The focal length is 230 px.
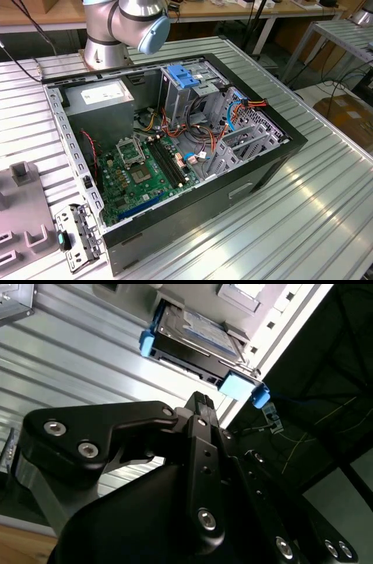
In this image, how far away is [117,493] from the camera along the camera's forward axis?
6.9cm

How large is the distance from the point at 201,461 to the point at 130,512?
0.034 metres

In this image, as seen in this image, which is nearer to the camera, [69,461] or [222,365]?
[69,461]

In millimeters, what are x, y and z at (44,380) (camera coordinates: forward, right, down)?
(369, -229, -67)

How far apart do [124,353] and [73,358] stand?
80 millimetres

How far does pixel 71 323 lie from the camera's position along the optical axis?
1.046 feet

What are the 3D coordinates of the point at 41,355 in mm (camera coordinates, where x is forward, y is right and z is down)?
(345, -219, -102)

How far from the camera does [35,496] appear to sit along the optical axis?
2.89 inches

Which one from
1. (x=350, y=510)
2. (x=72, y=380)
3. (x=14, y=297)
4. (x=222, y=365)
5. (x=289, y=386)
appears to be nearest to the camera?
(x=222, y=365)

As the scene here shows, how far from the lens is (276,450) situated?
153.6 cm

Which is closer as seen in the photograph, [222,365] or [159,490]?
[159,490]

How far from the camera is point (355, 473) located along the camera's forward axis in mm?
1123

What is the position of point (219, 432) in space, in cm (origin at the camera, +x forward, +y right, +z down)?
(12.5, 1.8, 0.5)

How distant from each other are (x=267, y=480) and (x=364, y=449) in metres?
1.692

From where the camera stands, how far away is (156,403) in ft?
0.383

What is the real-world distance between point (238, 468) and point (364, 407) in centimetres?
161.6

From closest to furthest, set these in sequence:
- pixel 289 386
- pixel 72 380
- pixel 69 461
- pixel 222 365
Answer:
pixel 69 461, pixel 222 365, pixel 72 380, pixel 289 386

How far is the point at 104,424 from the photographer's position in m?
0.086

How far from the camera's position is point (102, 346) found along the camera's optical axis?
338 mm

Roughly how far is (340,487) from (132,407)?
6.041ft

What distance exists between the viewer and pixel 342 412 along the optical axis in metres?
1.360

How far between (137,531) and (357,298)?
4.546 feet

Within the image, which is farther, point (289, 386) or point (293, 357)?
point (289, 386)
